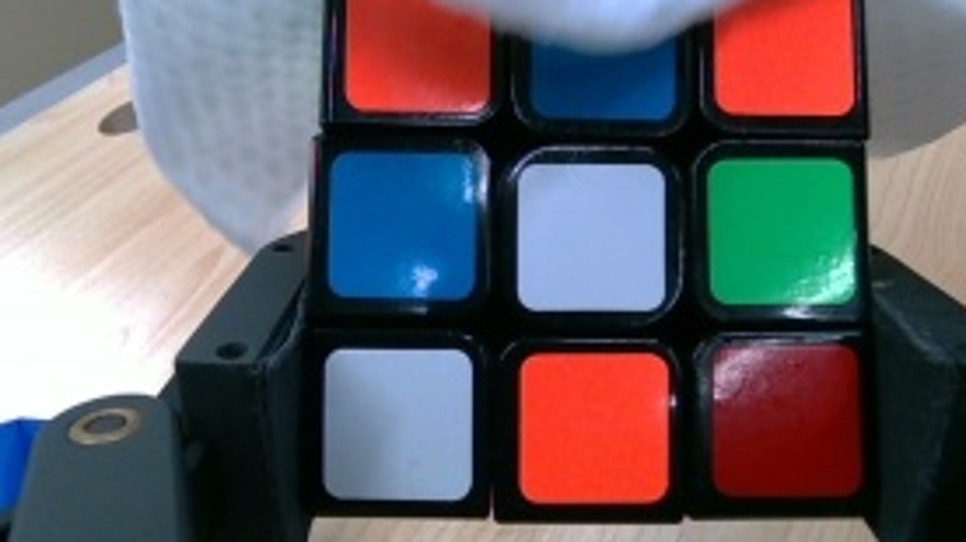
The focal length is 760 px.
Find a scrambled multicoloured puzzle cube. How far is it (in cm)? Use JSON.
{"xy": [586, 288], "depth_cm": 7.9}
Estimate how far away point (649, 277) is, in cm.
7.9
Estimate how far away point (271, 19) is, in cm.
10.9
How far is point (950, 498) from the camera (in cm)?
6.7
